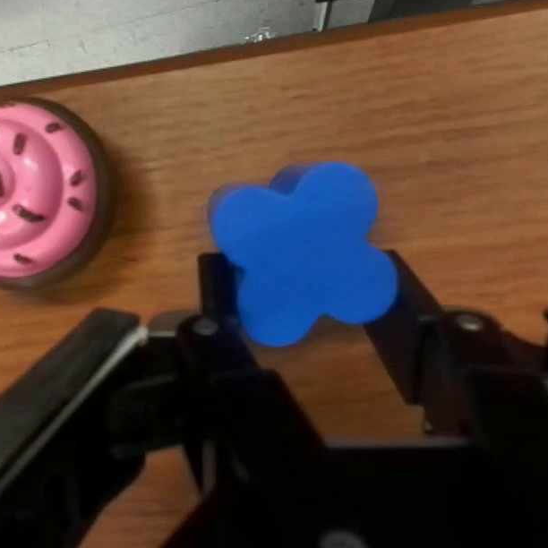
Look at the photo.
How wide is the blue flower-shaped block, so I know how far to open the claw? Roughly is fine.
=> 33 mm.
How far is the blue flower-shaped block from where the picture was taken?
1. 88 mm
2. 159 mm
=> 2
